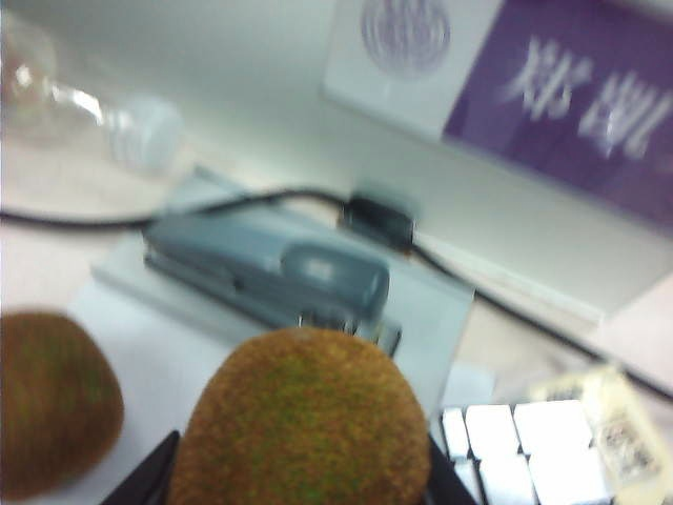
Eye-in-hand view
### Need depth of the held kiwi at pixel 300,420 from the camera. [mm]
81 millimetres.

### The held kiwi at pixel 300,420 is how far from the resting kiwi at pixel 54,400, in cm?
12.4 centimetres.

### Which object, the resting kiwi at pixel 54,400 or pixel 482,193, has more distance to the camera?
Pixel 482,193.

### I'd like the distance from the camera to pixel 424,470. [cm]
8.3 centimetres.

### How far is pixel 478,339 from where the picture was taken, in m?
0.259 metres.

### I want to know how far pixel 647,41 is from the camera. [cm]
15.7 centimetres.

